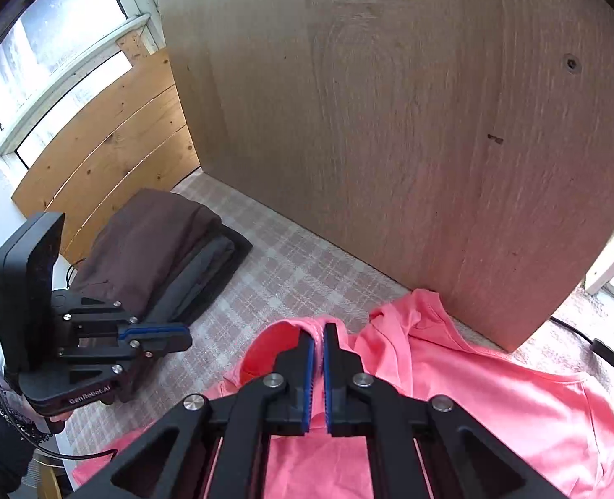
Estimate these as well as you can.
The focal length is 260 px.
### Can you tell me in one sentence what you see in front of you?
I see a pink garment spread out under my black gripper, with folded dark clothes to the left, a large brown wooden panel behind, and another black gripper at the left edge.

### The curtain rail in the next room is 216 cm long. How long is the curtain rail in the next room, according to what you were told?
216 cm

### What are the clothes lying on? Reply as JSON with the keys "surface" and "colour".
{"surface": "checked cloth", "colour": "light grey-beige"}

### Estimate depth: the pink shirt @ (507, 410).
12.5 cm

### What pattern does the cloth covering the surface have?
A pale checked pattern

